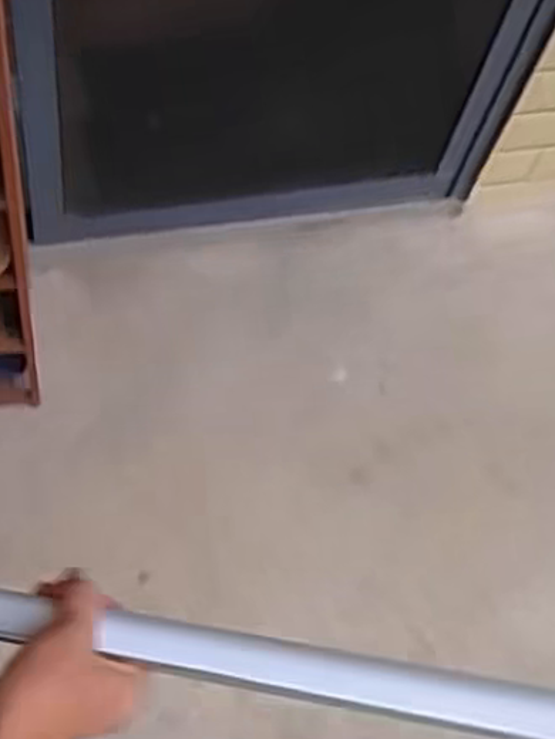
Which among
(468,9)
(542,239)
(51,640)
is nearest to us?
(51,640)

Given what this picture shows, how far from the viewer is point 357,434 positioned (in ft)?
5.917

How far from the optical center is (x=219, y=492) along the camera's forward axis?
1.779 metres

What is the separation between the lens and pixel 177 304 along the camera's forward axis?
1.869m

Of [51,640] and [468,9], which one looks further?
[468,9]

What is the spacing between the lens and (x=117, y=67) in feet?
6.342

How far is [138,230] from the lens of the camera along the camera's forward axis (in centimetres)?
185.9

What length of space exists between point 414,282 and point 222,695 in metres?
0.906

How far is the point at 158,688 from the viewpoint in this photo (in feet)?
4.959

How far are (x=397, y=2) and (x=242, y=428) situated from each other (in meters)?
0.826

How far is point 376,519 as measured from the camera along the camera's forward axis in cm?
176.4

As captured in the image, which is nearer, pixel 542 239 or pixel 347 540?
pixel 347 540

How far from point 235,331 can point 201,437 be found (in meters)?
0.217

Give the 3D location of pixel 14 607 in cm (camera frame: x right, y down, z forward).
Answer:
(-16.8, 15.2, 61.9)

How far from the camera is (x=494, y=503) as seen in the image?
1.756 m

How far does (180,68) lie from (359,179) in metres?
0.425

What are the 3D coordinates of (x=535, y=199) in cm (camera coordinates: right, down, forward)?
(51.6, -34.8, 204.1)

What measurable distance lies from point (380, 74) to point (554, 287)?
1.852 ft

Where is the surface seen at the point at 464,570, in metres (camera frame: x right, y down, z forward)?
(0.309, 0.336, 1.724)

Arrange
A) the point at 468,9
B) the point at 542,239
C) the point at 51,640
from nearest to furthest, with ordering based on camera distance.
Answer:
the point at 51,640 → the point at 468,9 → the point at 542,239

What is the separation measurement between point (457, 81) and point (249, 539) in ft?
3.043

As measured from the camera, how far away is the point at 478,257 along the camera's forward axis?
202.9cm

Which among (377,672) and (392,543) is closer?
(377,672)
